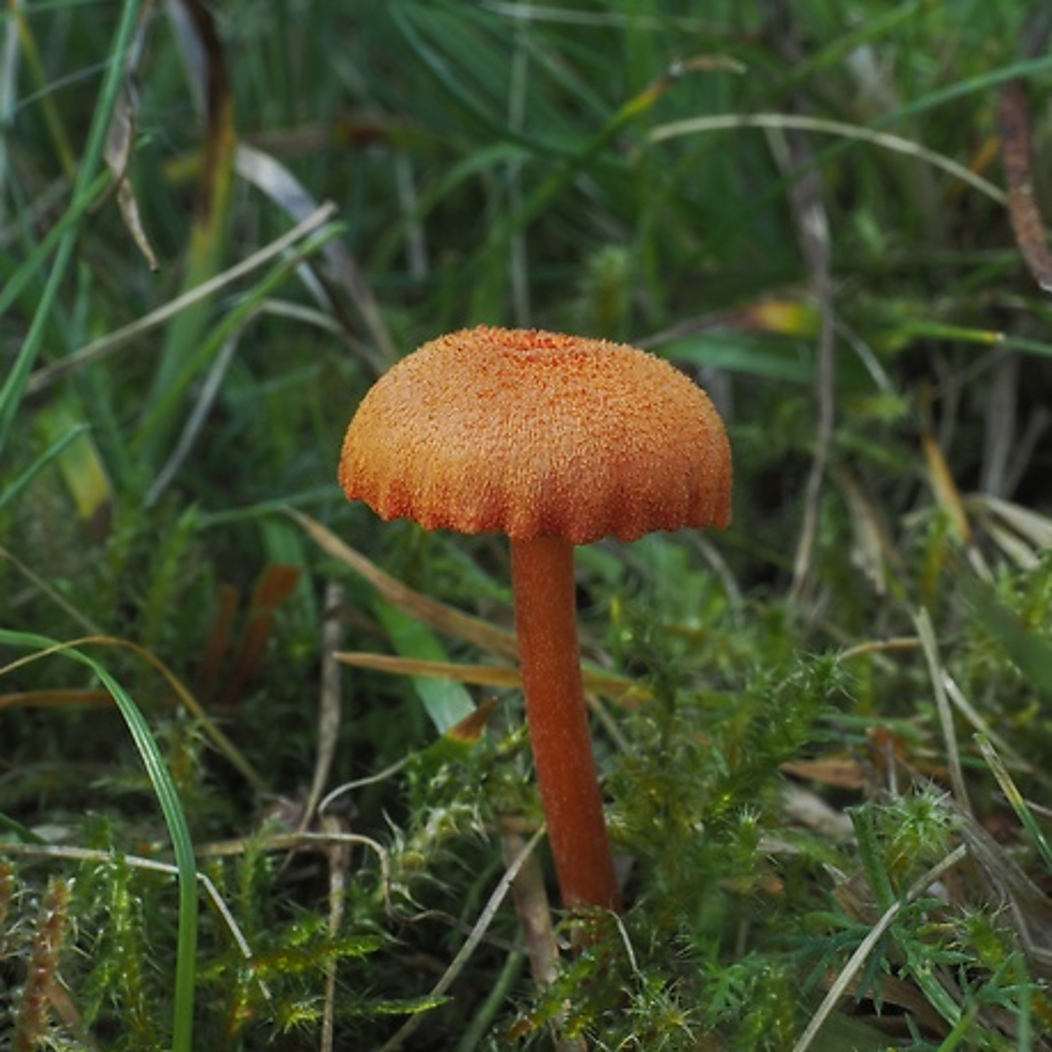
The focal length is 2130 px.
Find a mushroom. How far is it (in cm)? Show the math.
Position in the image: (546, 496)
Opposite edges: (514, 331), (610, 908)
Size in the image = sqrt((610 - 514)^2 + (908 - 331)^2) = 585 px
Physical size: about 3.7 cm
Distance = focal length * physical size / size in the image = 2130 * 3.7 / 585 = 13.5 cm
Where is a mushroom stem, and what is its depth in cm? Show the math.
Position in the image: (562, 720)
Opposite edges: (535, 542), (590, 904)
Size in the image = sqrt((590 - 535)^2 + (904 - 542)^2) = 366 px
Physical size: about 2.6 cm
Distance = focal length * physical size / size in the image = 2130 * 2.6 / 366 = 15.1 cm
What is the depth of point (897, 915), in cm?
14.1
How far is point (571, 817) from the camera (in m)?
0.15
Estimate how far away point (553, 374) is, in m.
0.14
